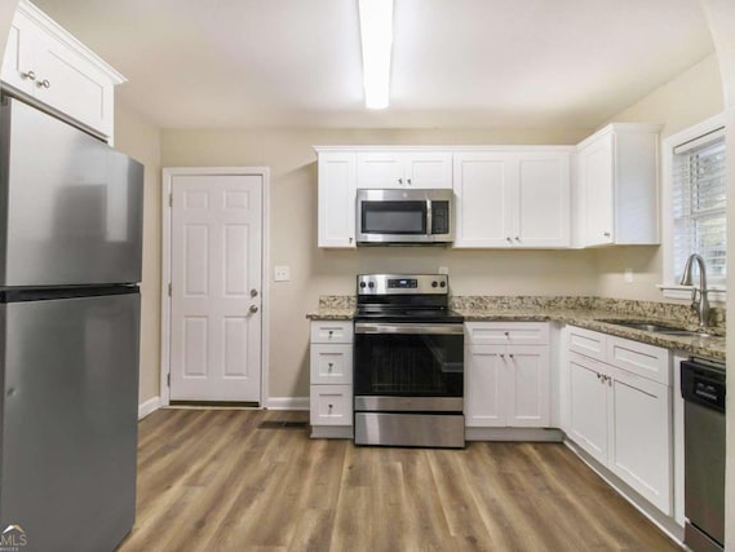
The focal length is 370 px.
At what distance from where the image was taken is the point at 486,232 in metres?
3.06

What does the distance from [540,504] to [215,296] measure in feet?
9.31

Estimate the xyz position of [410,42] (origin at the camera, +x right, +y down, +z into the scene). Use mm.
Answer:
(236, -1309, 2086)

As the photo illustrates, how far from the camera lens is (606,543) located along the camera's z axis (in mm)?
1691

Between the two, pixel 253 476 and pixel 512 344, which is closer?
pixel 253 476

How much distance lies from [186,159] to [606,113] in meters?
3.62

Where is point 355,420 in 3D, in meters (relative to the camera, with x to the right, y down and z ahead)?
(-0.08, 1.02, 2.63)

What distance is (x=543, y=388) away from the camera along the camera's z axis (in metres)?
2.72

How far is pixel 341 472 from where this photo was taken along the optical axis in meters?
2.27

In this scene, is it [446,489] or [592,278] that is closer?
[446,489]

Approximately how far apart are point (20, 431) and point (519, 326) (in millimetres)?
2691

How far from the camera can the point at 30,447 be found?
3.48ft

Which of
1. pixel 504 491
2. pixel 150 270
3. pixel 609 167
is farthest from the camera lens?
pixel 150 270

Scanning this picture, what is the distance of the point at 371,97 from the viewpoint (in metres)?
2.54

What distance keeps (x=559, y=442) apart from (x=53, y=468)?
2939 mm

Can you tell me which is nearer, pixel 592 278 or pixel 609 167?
pixel 609 167

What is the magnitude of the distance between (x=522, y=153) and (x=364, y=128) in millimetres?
1351

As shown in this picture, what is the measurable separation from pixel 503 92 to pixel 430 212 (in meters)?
0.98

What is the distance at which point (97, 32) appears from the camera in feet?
6.56

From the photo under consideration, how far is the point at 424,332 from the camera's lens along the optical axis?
263 centimetres

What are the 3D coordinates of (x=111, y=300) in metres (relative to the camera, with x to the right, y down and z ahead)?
(-0.98, 0.09, 1.40)

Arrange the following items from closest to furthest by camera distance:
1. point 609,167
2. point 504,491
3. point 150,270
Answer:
point 504,491 < point 609,167 < point 150,270

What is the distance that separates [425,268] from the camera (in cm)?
330
